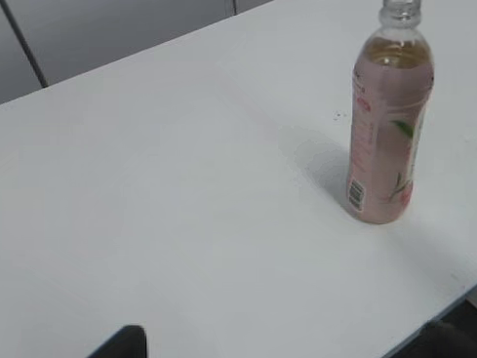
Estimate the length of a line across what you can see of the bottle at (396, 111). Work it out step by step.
True span ≈ 5.6 cm
Endpoints: (352, 109), (423, 113)
Span in pixels = √((423 − 352)² + (113 − 109)²) = 71 px
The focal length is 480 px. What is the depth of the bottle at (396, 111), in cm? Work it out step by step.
Depth = focal length × true span / span in pixels = 480 × 5.6 / 71 = 37.9 cm
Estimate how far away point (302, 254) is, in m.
0.449
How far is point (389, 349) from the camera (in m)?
0.384
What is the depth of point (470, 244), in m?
0.449
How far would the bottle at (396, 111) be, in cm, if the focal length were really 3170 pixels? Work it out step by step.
Depth = focal length × true span / span in pixels = 3170 × 5.6 / 71 = 250.0 cm
